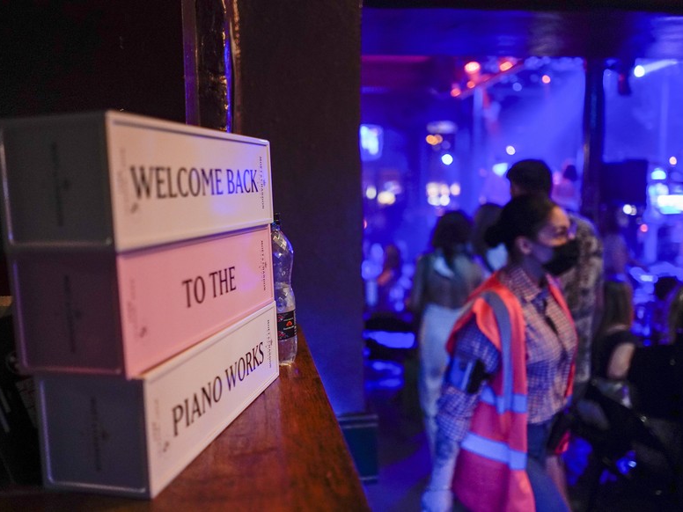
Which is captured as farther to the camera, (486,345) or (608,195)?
(608,195)

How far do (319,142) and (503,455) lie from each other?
1568mm

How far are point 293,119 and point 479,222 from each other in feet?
9.49

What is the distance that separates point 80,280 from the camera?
78 cm

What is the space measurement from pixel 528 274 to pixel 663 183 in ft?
21.2

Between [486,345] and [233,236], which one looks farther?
[486,345]

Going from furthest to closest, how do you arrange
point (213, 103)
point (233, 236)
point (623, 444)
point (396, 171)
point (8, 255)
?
point (396, 171) > point (623, 444) > point (213, 103) > point (233, 236) > point (8, 255)

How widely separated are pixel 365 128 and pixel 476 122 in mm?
2619

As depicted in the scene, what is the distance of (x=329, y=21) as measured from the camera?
2291 millimetres

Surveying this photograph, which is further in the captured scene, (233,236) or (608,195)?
(608,195)

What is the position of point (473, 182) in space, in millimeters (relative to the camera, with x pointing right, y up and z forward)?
(3079, 1707, 12467)

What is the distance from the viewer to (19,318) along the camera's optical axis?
817 mm

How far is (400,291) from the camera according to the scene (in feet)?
28.6

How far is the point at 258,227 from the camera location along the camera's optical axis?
4.14 feet

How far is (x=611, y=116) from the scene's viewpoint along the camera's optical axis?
936 cm

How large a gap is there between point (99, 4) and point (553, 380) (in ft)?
7.40

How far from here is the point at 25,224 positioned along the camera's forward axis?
0.79 m

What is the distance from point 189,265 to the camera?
94cm

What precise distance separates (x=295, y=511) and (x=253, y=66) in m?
1.92

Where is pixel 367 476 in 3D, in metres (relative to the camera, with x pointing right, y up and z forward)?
(0.13, -1.06, 2.59)

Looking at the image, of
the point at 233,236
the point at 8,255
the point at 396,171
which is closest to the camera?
the point at 8,255

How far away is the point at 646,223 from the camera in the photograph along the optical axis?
25.9 feet

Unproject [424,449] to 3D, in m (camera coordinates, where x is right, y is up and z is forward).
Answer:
(0.70, -1.64, 4.52)
